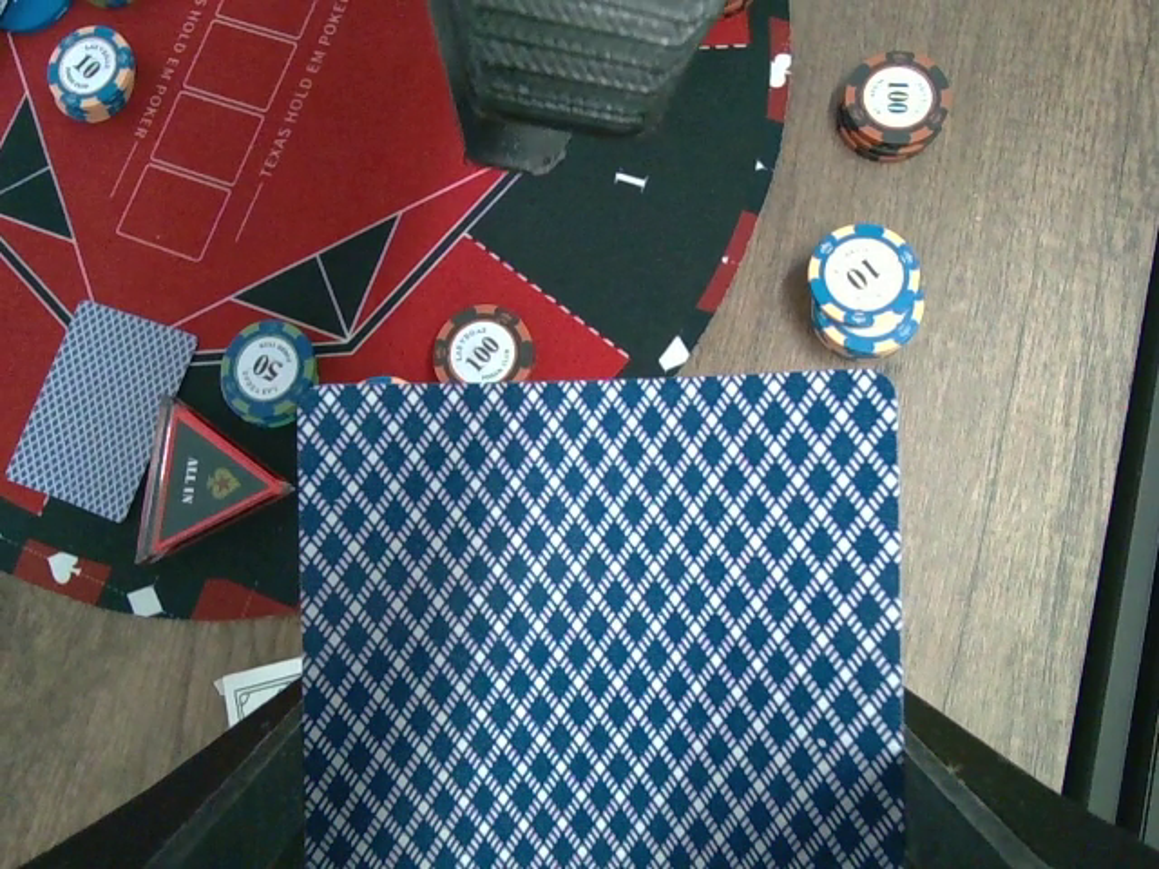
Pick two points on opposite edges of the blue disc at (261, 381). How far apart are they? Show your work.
Real size ≈ 4.2 cm
Opposite edges: (240, 417), (294, 327)
Size in the image = √((294 - 240)² + (417 - 327)²) = 105 px
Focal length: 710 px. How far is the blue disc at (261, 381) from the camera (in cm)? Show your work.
Distance from the camera = focal length · real size / size in the image = 710 · 4.2 / 105 = 28.4 cm
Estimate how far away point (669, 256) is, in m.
0.28
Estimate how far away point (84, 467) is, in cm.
30.1
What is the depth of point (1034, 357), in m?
0.27
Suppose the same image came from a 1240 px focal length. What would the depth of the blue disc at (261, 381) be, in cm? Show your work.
Distance from the camera = focal length · real size / size in the image = 1240 · 4.2 / 105 = 49.6 cm
